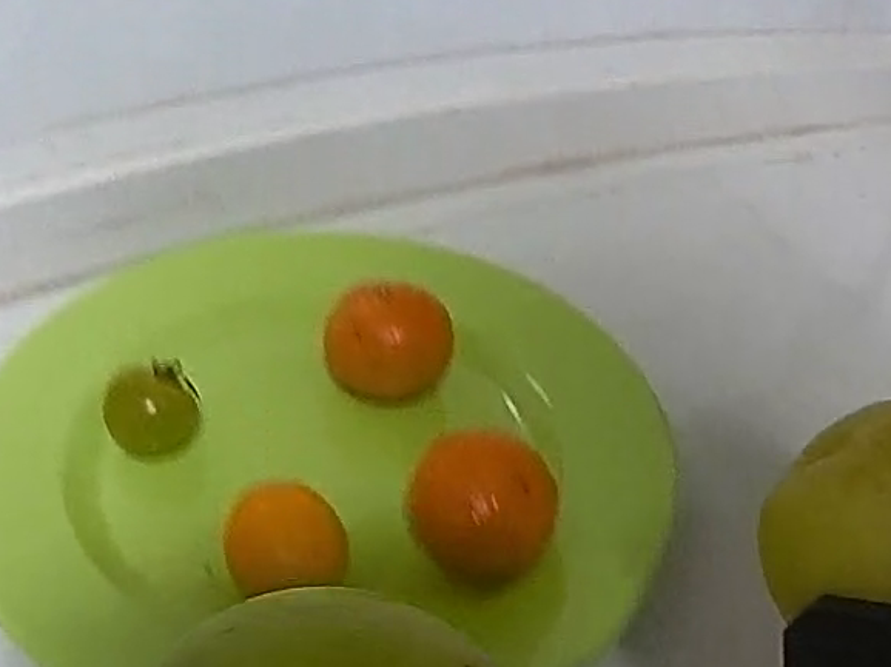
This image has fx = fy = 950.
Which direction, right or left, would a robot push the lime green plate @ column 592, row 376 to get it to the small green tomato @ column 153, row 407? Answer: Left
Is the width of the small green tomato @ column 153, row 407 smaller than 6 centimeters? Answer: Yes
